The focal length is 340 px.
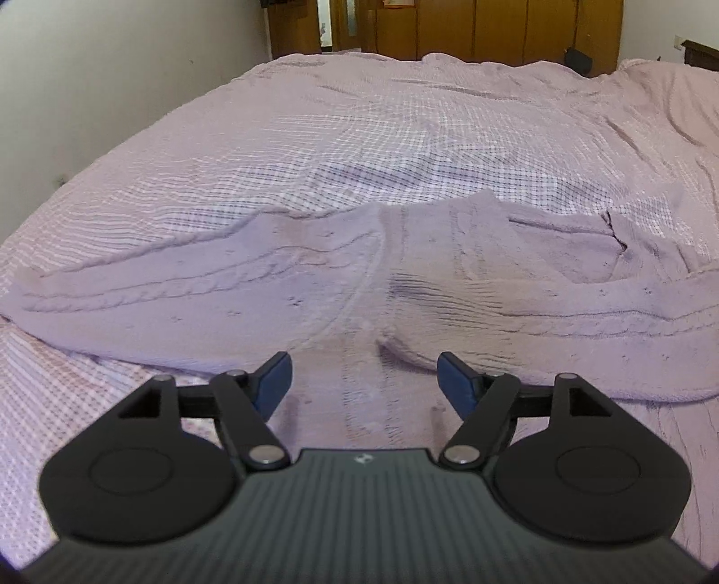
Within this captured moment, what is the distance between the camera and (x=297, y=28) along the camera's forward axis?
2192 mm

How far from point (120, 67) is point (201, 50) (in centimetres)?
75.6

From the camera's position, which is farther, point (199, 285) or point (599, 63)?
point (599, 63)

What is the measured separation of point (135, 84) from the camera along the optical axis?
1.275 m

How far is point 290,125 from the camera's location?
0.491m

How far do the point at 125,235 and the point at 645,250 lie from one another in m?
0.570

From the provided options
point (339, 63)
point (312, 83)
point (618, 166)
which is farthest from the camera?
point (339, 63)

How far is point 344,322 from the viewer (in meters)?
0.224

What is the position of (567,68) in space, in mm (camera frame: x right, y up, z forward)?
(880, 931, 1013)

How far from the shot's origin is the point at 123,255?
0.269 metres

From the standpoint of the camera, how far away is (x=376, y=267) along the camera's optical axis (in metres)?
0.259

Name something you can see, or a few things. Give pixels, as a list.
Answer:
- wall [113, 66]

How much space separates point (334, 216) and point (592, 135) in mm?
587

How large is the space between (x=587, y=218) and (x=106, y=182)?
67.8cm

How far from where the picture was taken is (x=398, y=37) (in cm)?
209.1

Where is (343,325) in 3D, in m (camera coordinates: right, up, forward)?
(-0.014, -0.028, 0.222)

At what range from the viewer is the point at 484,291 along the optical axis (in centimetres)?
24.2

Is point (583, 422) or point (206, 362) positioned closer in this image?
point (583, 422)
